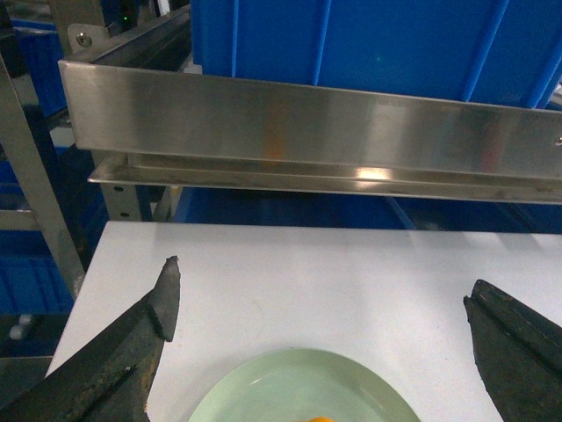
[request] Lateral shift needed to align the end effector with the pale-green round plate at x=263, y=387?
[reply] 1.1 inches to the left, roughly.
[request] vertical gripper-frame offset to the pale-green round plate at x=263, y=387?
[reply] Should be 7.2 inches down.
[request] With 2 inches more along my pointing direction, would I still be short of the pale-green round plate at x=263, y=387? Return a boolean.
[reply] True
